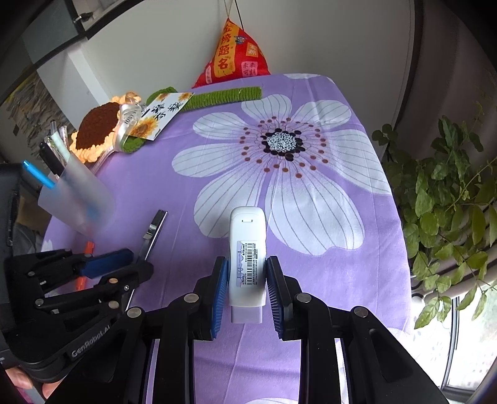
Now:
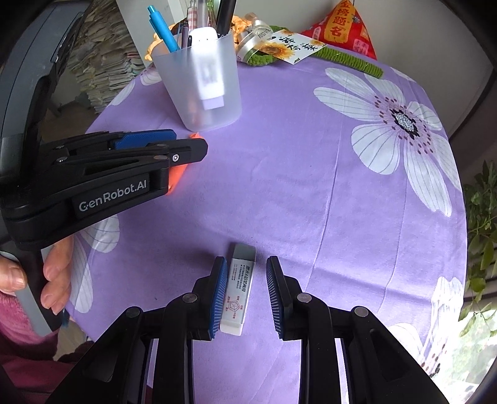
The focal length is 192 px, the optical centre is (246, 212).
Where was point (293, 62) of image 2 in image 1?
[153, 137]
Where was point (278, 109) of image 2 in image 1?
[139, 199]
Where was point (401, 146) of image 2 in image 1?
[266, 182]
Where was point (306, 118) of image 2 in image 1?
[157, 201]
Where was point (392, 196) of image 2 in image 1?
hidden
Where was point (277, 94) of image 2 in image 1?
[141, 180]
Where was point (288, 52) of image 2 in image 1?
[153, 126]
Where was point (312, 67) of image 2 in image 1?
[182, 127]
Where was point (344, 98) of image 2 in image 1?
[201, 154]
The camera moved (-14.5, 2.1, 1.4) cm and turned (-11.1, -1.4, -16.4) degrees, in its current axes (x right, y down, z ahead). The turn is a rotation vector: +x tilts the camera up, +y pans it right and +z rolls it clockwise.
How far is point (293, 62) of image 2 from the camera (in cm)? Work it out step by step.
Match in image 1: (153, 137)
Lens distortion: too large to triangulate
Estimated depth ≈ 19.2 cm
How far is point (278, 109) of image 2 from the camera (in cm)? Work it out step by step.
Match in image 1: (139, 199)
Lens distortion: too large to triangulate
Estimated depth ≈ 18.4 cm
